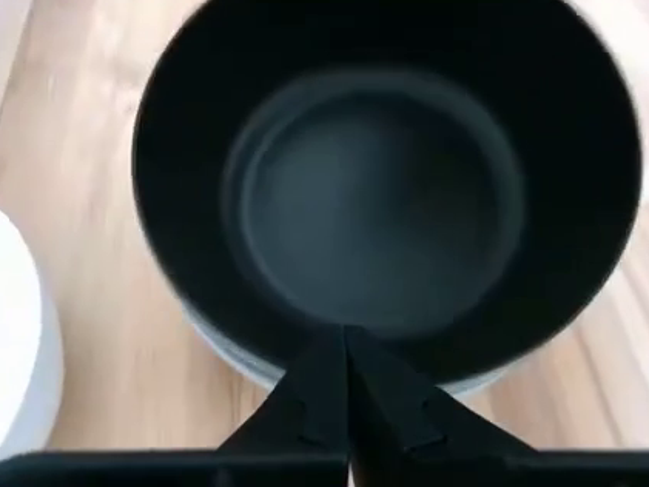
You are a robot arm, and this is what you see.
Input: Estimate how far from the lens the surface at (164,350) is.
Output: 22.3 cm.
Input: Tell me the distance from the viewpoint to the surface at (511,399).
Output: 22.2 cm.
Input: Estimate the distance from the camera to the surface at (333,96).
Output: 22.9 cm.
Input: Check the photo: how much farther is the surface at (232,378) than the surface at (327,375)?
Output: 13.9 cm.
